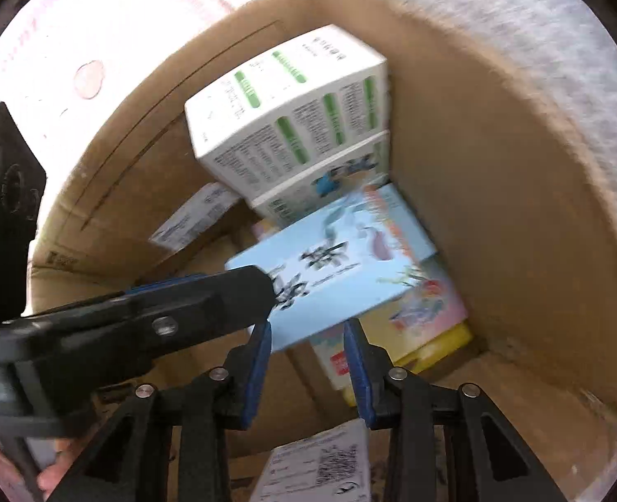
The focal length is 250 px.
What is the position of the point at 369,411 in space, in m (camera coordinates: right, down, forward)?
(0.020, 0.050, 0.067)

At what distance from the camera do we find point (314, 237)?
197mm

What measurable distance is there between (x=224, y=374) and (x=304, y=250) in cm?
13.0

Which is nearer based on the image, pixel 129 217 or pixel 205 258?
pixel 129 217

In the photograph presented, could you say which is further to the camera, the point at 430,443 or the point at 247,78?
the point at 247,78

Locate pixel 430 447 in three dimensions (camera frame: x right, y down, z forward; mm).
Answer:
(33, 52, 46)

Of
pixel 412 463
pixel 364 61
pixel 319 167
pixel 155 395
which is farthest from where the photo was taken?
pixel 319 167

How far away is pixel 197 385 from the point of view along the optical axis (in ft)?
0.229

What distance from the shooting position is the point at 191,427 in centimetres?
5.3

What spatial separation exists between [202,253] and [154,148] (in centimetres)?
16.8

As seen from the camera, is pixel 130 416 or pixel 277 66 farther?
pixel 277 66

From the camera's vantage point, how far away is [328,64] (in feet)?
0.402

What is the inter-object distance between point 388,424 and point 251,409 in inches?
1.79

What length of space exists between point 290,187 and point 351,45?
0.115m

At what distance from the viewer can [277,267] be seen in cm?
19.7

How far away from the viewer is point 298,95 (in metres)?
0.122

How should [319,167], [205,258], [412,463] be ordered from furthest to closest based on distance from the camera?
[205,258] > [319,167] > [412,463]

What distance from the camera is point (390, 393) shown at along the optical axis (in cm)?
7.2

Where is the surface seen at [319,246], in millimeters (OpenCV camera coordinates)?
(9, -3, 194)

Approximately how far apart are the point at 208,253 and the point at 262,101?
0.229 metres

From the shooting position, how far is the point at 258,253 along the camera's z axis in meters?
0.202

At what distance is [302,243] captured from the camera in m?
0.198
